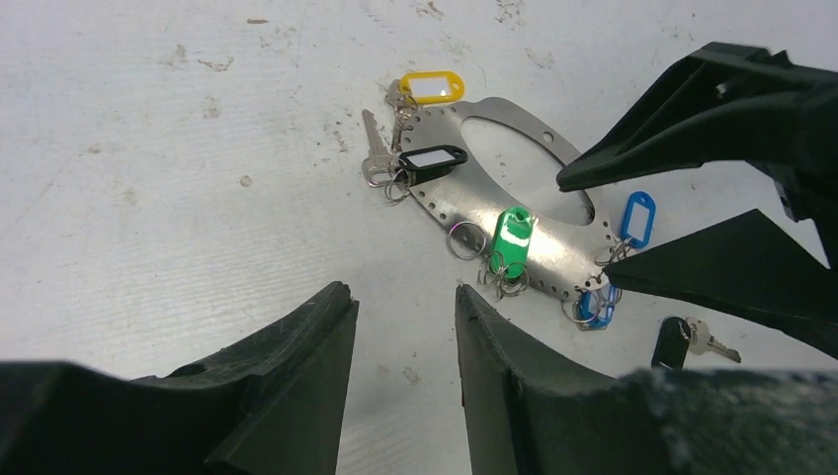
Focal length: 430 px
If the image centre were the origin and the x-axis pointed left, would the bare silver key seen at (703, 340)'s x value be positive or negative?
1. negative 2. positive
1

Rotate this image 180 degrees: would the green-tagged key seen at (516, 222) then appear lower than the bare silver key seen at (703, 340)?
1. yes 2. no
1

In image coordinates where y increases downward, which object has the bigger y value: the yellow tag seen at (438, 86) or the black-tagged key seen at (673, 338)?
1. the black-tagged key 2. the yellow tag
1

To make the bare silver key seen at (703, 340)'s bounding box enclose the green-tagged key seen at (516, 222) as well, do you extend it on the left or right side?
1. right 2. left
2

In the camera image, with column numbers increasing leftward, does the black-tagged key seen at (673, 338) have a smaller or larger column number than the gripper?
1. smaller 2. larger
1

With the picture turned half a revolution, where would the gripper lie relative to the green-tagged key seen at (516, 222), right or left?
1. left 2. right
2

